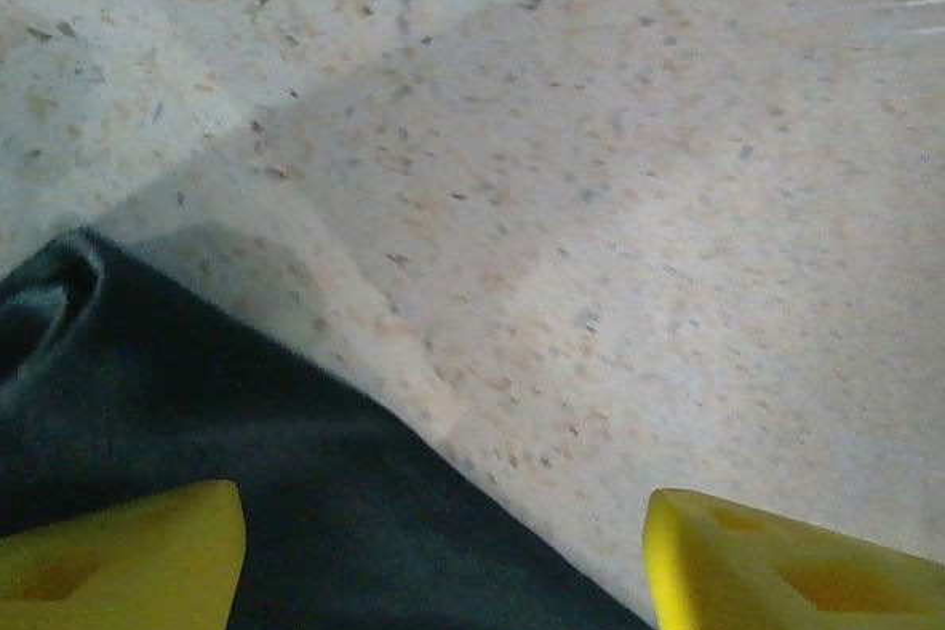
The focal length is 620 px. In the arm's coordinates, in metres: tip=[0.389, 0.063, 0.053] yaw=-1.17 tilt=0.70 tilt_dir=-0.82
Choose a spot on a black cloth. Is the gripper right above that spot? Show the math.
Black cloth: at (93, 387)
Where the gripper would land: (330, 431)
Offset right in the image ≈ -0.039 m
Offset up in the image ≈ 0.019 m
Image right, in the arm's axes = (cos(yaw), sin(yaw)) = (cos(-1.17), sin(-1.17)) = (0.390, -0.921)
Image up, in the arm's axes = (-sin(yaw), cos(yaw)) = (0.921, 0.390)
Move = offset right × image right + offset up × image up = -0.039 × (0.390, -0.921) + 0.019 × (0.921, 0.390) = (0.002, 0.043) m
Goal = tip + move = (0.389, 0.063) + (0.002, 0.043) = (0.391, 0.106) m
Distance to move = √(0.002² + 0.043²) = 0.043 m
Lined up (within 0.02 m)? 0.043 ≥ 0.02, so no
